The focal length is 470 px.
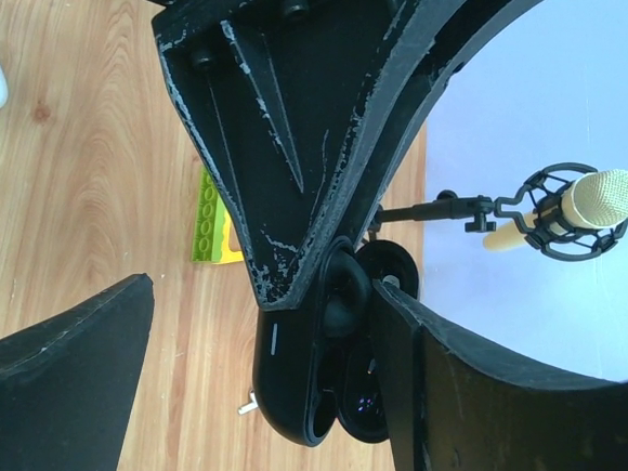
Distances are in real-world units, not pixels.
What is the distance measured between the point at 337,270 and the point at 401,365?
35mm

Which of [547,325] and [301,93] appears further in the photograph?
[547,325]

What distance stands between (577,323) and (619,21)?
40.4 cm

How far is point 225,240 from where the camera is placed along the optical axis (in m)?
0.44

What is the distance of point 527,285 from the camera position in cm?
65.6

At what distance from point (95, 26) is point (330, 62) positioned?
0.34m

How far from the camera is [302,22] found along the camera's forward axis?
0.12 m

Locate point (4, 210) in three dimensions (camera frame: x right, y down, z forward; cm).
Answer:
(-21.7, -1.8, 30.8)

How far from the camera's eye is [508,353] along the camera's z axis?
0.09m

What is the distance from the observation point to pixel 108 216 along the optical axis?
367mm

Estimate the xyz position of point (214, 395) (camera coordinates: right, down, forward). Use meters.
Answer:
(-0.094, 0.152, 0.434)

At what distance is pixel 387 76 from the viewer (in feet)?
0.34

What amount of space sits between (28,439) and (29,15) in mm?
362

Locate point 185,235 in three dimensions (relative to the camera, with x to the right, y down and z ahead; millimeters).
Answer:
(-119, 0, 422)

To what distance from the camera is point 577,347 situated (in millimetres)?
607

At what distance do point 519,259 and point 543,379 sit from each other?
2.138ft

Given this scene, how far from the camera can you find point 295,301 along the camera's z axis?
133mm

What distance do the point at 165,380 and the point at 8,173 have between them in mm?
209

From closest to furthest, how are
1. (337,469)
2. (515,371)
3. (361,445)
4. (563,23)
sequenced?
1. (515,371)
2. (337,469)
3. (361,445)
4. (563,23)

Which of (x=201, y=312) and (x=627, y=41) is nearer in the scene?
(x=201, y=312)

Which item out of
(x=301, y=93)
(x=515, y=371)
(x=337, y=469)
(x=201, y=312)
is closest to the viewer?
(x=515, y=371)

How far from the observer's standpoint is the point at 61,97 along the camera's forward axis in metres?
0.34

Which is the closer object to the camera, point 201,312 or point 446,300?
point 201,312
